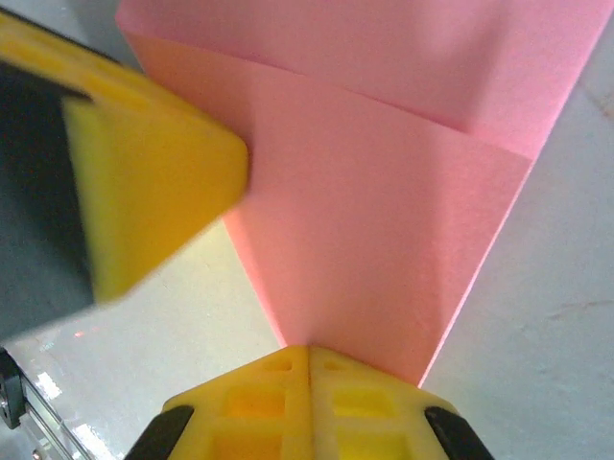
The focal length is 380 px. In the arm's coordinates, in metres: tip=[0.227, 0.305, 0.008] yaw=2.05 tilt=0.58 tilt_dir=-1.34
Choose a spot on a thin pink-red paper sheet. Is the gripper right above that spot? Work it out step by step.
Thin pink-red paper sheet: at (393, 119)
Where the gripper would land: (311, 363)
Gap right in the picture ~ 0.017 m
Gap up in the picture ~ 0.060 m
Picture right, in the arm's axes = (cos(yaw), sin(yaw)) = (cos(2.05), sin(2.05)) = (-0.461, 0.887)
Picture up, in the arm's axes = (-sin(yaw), cos(yaw)) = (-0.887, -0.461)
Move = gap right * picture right + gap up * picture up = 0.017 * (-0.461, 0.887) + 0.060 * (-0.887, -0.461) = (-0.061, -0.013) m
New position = tip + move = (0.227, 0.305) + (-0.061, -0.013) = (0.166, 0.292) m
Distance to move = sqrt((-0.061)**2 + (-0.013)**2) = 0.062 m
Lined up (within 0.02 m)? 0.062 >= 0.02, so no
